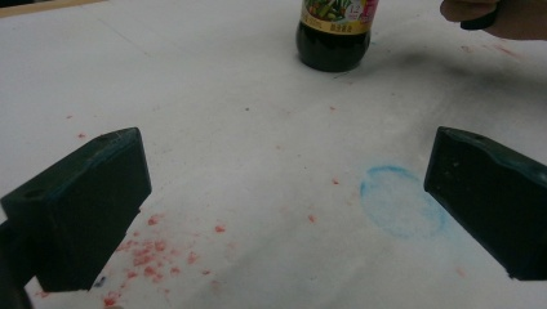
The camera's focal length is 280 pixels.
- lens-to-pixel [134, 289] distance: 132 mm
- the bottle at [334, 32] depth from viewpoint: 270 mm
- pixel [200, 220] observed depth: 169 mm
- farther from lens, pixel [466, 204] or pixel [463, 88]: Pixel [463, 88]
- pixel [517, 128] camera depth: 260 mm
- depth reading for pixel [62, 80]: 241 mm
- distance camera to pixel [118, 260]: 139 mm
